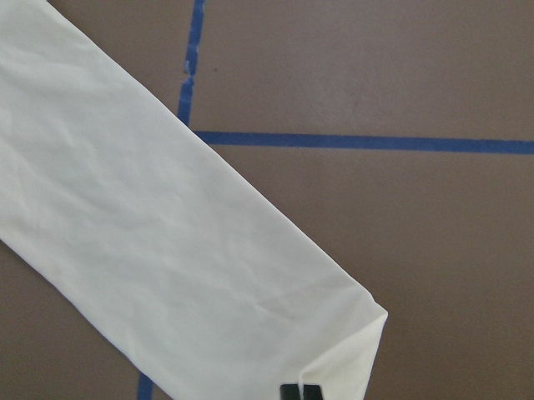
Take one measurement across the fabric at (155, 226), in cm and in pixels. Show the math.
Real size ≈ 14.1 cm
Opposite edges: (79, 310), (219, 157)
Apparent size = √((219 - 79)² + (310 - 157)²) = 207 px
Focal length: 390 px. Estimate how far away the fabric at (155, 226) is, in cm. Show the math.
Distance from the camera = focal length × real size / apparent size = 390 × 14.1 / 207 = 26.6 cm
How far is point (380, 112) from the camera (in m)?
0.281
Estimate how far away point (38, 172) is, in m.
0.288
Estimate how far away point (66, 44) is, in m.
0.316
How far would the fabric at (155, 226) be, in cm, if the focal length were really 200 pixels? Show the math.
Distance from the camera = focal length × real size / apparent size = 200 × 14.1 / 207 = 13.6 cm
